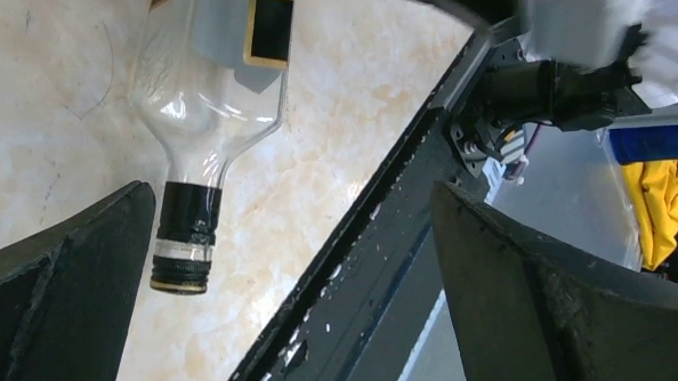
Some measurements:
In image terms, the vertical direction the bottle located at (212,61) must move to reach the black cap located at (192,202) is down.
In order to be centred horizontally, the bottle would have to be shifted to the right.
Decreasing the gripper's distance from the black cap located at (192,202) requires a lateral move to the left.
